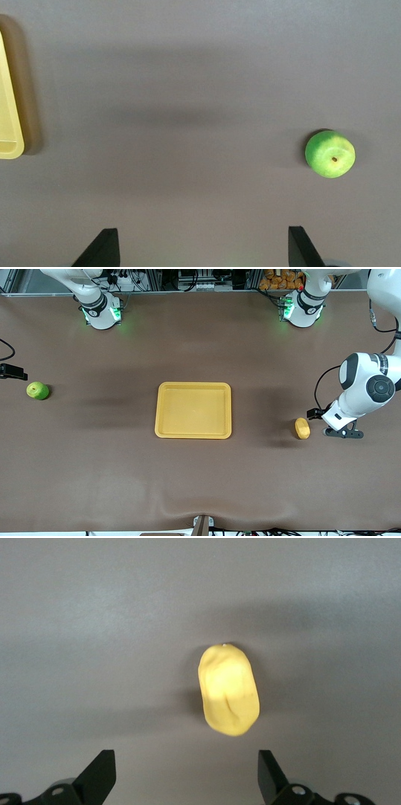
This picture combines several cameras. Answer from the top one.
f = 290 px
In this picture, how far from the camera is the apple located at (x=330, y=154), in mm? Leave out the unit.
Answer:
480
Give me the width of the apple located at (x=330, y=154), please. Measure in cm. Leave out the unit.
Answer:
8.1
